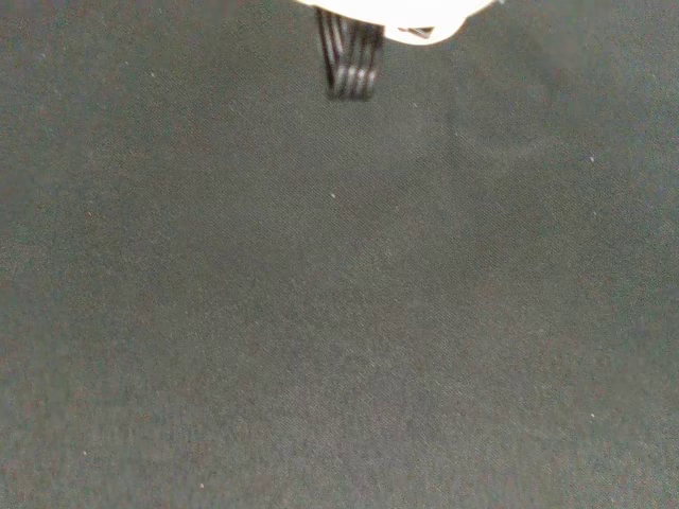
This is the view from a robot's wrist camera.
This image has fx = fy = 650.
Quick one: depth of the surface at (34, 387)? About 9.2 inches
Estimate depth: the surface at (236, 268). About 9.2 inches
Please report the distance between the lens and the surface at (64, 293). About 9.3 inches
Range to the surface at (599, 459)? About 9.0 inches
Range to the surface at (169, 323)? About 9.2 inches
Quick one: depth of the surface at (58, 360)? About 9.2 inches
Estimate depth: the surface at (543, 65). About 9.1 inches
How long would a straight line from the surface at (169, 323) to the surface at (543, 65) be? About 6.4 inches
